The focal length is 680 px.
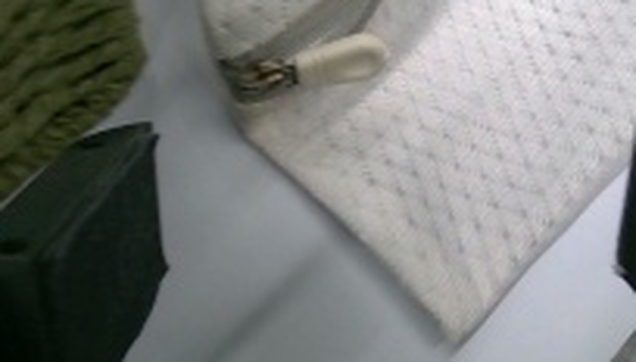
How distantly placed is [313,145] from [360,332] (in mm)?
45

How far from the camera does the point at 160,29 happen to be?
6.42 inches

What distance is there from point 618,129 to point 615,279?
0.038m

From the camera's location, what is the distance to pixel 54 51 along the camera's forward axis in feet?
0.408

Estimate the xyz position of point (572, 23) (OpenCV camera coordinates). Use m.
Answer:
(0.067, -0.042, 0.176)

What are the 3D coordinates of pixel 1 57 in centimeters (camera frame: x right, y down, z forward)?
(-5.1, -2.0, 11.0)

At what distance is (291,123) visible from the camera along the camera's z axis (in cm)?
16.2

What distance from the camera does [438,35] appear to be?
0.169 m

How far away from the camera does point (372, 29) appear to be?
0.542 ft

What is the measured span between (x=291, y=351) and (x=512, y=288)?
0.177 ft

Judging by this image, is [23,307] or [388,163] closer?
[23,307]

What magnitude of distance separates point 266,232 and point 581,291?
77mm

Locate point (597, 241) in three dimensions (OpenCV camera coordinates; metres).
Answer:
(0.069, 0.015, 0.164)

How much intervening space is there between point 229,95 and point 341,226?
0.041 metres

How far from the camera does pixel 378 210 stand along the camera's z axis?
0.521 feet

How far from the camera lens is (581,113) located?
170mm

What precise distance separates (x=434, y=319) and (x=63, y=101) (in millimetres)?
94

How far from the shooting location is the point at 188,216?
0.155 m

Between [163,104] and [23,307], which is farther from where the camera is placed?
[163,104]

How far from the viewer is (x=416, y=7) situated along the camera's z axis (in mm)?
169
